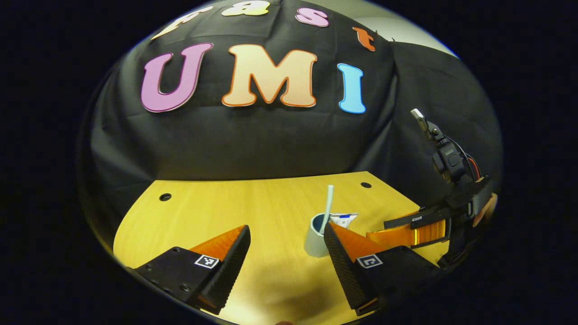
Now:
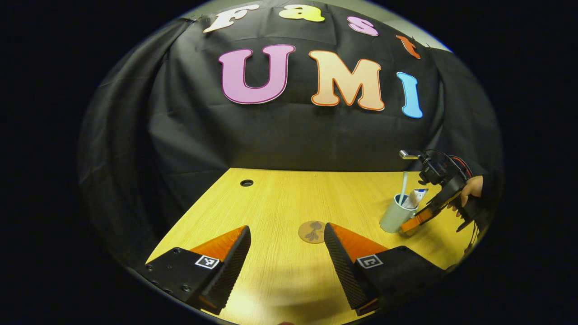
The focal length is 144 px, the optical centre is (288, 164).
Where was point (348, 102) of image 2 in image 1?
[268, 99]
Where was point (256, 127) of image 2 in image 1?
[169, 136]
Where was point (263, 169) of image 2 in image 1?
[185, 180]
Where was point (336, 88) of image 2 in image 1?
[253, 84]
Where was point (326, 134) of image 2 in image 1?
[242, 138]
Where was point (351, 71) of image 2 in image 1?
[276, 64]
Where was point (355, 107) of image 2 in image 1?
[278, 105]
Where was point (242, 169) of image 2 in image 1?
[165, 182]
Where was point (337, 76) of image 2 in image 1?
[256, 71]
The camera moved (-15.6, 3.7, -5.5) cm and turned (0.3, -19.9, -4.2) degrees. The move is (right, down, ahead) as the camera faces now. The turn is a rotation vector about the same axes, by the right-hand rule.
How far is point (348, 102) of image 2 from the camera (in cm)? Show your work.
In image 1: (268, 99)
Lens distortion: too large to triangulate
Estimated depth ≈ 58.8 cm
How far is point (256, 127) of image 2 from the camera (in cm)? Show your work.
In image 1: (169, 136)
Lens distortion: too large to triangulate
Estimated depth ≈ 63.6 cm
